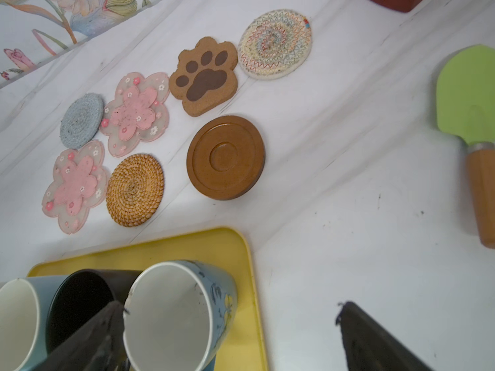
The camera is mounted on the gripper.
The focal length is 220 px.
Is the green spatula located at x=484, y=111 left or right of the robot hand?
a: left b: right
b: right

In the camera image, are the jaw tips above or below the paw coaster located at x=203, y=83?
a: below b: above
a: below

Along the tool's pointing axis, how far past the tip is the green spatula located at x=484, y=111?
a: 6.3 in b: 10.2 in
a: 6.3 in

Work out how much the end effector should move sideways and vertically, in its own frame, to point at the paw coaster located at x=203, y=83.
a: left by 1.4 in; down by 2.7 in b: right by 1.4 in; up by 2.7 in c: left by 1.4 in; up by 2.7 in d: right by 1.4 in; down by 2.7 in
c: left by 1.4 in; up by 2.7 in

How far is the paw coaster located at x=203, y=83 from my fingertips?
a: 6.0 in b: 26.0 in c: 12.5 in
c: 12.5 in

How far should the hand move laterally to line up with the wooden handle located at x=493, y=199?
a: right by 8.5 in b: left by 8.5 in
a: right by 8.5 in

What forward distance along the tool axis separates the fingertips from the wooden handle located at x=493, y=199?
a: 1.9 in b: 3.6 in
b: 3.6 in

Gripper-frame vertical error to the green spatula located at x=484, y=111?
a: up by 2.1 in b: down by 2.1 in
a: up by 2.1 in

